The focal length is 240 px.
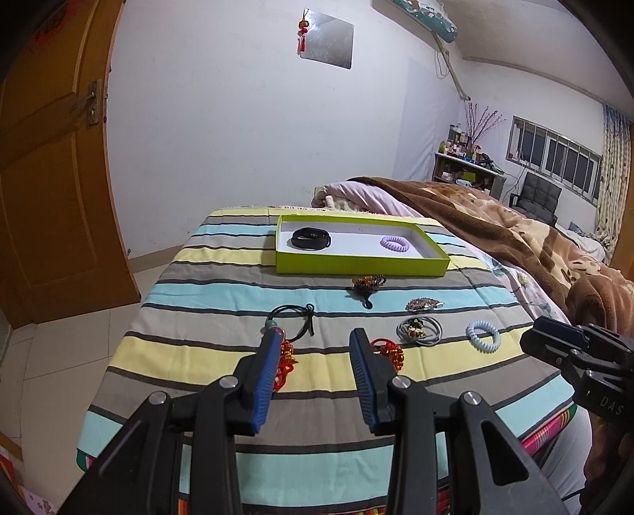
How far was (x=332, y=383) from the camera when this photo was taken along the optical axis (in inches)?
7.96

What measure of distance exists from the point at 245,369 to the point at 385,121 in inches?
79.10

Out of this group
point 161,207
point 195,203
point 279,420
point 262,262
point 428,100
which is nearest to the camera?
point 279,420

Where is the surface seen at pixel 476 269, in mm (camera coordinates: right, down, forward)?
(313, -6, 391)

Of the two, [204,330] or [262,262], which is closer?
[204,330]

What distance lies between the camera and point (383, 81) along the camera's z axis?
136.0 cm

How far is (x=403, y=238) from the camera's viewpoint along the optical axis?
18.96 inches

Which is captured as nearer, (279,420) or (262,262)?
(279,420)

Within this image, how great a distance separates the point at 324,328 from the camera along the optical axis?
26.0cm

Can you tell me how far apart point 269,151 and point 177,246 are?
76.3 cm

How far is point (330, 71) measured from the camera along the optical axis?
114.4 centimetres

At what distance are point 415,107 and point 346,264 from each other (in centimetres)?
212.7

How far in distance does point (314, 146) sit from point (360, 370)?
5.116 ft

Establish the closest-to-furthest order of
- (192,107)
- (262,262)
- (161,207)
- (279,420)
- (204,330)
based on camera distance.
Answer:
(279,420)
(204,330)
(262,262)
(192,107)
(161,207)

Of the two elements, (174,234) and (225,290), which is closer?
(225,290)

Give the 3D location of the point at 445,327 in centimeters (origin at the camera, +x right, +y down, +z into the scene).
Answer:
(16.8, 6.9, 27.0)

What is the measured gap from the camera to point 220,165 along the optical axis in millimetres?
1162

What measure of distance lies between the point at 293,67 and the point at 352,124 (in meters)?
0.594

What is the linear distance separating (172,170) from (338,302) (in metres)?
1.189

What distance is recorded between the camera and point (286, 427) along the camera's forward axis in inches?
6.36

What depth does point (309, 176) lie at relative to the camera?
4.927ft

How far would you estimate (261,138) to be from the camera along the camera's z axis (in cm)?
120.4

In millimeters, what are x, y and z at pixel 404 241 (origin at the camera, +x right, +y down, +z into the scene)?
(179, -61, 450)
